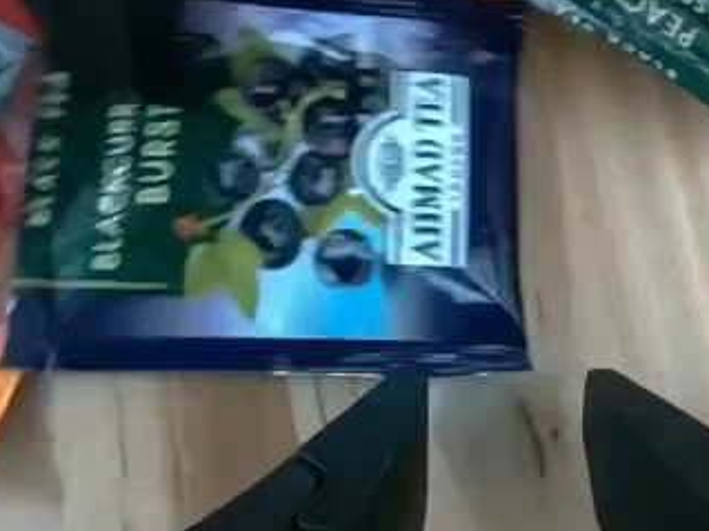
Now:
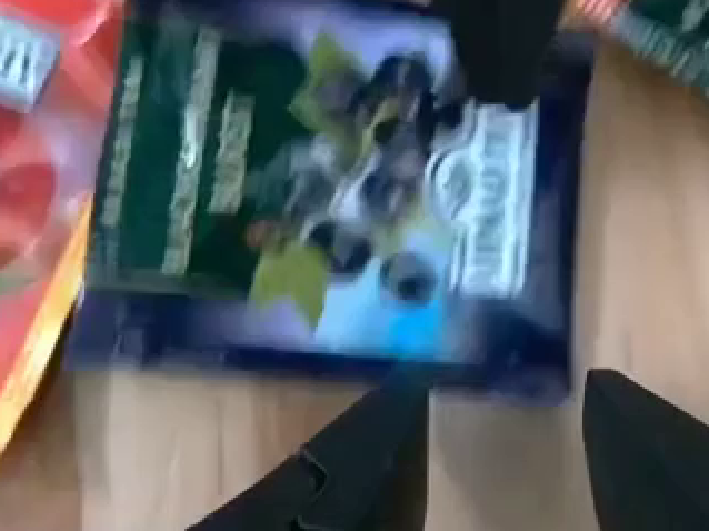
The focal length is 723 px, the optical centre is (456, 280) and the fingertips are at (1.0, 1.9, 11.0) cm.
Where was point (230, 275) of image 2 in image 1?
[162, 267]
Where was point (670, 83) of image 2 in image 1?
[569, 36]
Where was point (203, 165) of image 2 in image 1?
[132, 161]
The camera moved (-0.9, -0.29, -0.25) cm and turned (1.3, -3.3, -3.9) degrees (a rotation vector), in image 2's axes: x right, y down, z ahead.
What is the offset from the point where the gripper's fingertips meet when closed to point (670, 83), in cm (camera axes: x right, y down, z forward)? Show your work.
Same point in image 1: (569, 36)
Lens distortion: small
With the camera's turn undone = (569, 36) rotated by (-1.3, 3.3, 3.9) degrees = (627, 61)
Parallax in x = 627 - 670 = -43 px
Pixels from centre = 627 - 456 = 171 px
Depth = (focal length * move right - pixels from centre * move ahead) / parallax = (723 * (-0.9) - 171 * (-0.25)) / (-43) = (-650.7 - (-42.75)) / (-43) = -607.95 / (-43) = 14.1 cm
Right of the camera = (x - centre x) * depth / focal length = (670 - 456) * 14.1 / 723 = 4.2 cm
Down from the camera = (y - centre y) * depth / focal length = (83 - 280) * 14.1 / 723 = -3.8 cm
Offset = (right, down, depth) - fingertips = (4.2, -3.8, 14.1) - (1.0, 1.9, 11.0) = (3.2, -5.7, 3.1) cm
Would the fingertips close on that exact spot? no
